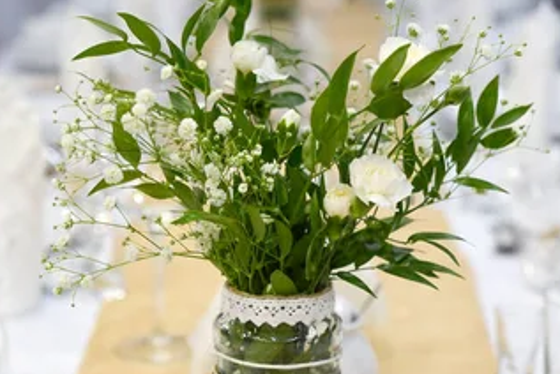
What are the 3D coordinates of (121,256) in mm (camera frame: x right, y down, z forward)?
(-233, 102, 2358)

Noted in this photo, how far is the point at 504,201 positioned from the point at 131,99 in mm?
1349

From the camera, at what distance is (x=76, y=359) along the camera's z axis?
186cm

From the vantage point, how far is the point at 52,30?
3.73 m

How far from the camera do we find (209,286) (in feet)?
7.18

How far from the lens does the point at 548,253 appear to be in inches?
83.8

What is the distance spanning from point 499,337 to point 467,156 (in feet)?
2.20

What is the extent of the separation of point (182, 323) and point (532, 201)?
0.53 m

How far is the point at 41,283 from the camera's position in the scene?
6.84ft

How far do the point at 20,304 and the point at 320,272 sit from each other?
83 cm

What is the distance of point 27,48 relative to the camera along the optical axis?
3.78 metres

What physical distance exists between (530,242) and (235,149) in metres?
1.04

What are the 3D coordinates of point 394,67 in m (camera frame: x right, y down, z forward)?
(0.09, -0.09, 1.21)

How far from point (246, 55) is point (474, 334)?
0.83 metres

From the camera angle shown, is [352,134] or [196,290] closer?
[352,134]

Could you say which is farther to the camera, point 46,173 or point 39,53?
point 39,53

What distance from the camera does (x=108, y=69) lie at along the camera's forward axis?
128 inches

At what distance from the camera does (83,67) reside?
2.55m

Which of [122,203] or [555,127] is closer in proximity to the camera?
[122,203]

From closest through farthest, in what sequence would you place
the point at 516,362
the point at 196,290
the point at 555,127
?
the point at 516,362 < the point at 196,290 < the point at 555,127

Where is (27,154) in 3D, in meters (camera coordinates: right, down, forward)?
(-0.32, -0.04, 2.06)

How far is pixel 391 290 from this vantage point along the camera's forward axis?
7.14 feet

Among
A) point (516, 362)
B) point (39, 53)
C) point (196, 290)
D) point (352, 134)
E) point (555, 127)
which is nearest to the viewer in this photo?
point (352, 134)
